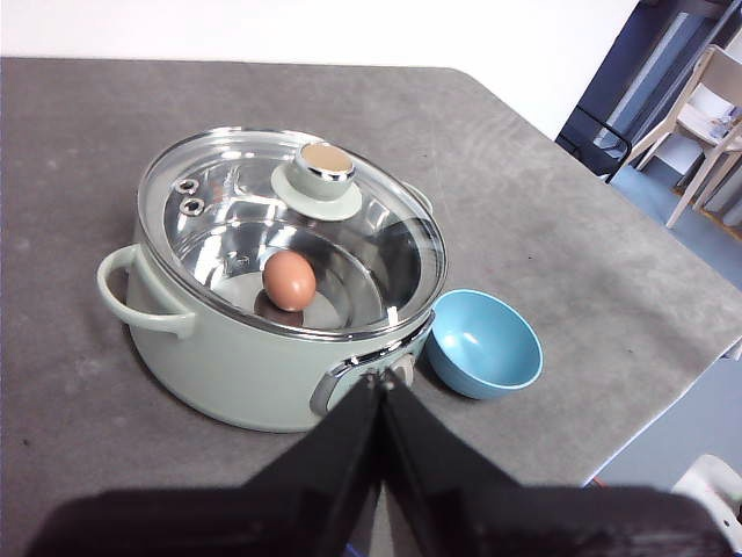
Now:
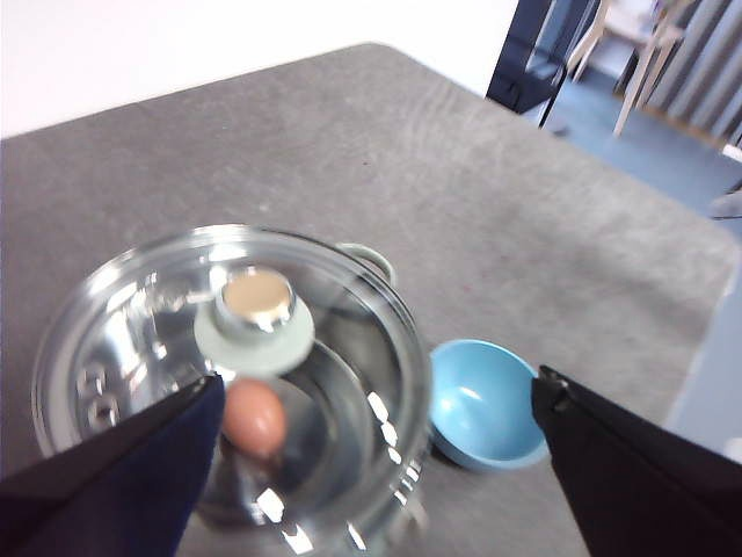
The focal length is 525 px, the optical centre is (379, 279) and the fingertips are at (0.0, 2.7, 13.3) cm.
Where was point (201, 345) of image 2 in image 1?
[275, 187]
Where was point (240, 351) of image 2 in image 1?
[302, 198]
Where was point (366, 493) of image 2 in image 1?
[371, 331]
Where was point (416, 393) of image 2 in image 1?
[430, 286]
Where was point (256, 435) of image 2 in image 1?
[290, 292]
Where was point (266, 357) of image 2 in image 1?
[320, 208]
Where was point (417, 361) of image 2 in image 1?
[437, 264]
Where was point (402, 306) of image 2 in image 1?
[433, 225]
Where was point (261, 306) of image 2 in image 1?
[327, 167]
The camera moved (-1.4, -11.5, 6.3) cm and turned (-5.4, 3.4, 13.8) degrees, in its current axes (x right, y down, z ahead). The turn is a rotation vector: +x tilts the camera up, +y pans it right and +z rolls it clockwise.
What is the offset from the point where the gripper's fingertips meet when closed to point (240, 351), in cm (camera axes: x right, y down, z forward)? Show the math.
Match in image 1: (302, 198)
Lens distortion: small
With the camera's turn undone = (302, 198) rotated by (5.4, -3.4, -13.8) degrees = (245, 171)
Shift in y = 171 - 351 = -180 px
Pixels from centre = 171 - 279 = -108 px
Depth = (focal length * move down - pixels from centre * move ahead) / shift = (525 * (-11.5) - (-108) * 6.3) / (-180) = (-6037.5 - (-680.4)) / (-180) = -5357.1 / (-180) = 29.8 cm
Right of the camera = (x - centre x) * depth / focal length = (240 - 379) * 29.8 / 525 = -7.9 cm
Down from the camera = (y - centre y) * depth / focal length = (351 - 279) * 29.8 / 525 = 4.1 cm
Offset = (right, down, depth) - fingertips = (-7.9, 4.1, 29.8) - (0.0, 2.7, 13.3) = (-7.9, 1.4, 16.5) cm
Between the fingers? no
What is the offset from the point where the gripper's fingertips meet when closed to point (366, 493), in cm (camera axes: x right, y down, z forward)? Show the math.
Match in image 1: (371, 331)
Lens distortion: small
With the camera's turn undone = (371, 331) rotated by (5.4, -3.4, -13.8) degrees = (347, 286)
Shift in y = 286 - 493 = -207 px
Pixels from centre = 286 - 279 = 7 px
Depth = (focal length * move down - pixels from centre * move ahead) / shift = (525 * (-11.5) - 7 * 6.3) / (-207) = (-6037.5 - 44.1) / (-207) = -6081.6 / (-207) = 29.4 cm
Right of the camera = (x - centre x) * depth / focal length = (366 - 379) * 29.4 / 525 = -0.7 cm
Down from the camera = (y - centre y) * depth / focal length = (493 - 279) * 29.4 / 525 = 12.0 cm
Offset = (right, down, depth) - fingertips = (-0.7, 12.0, 29.4) - (0.0, 2.7, 13.3) = (-0.7, 9.3, 16.1) cm
Between the fingers? no
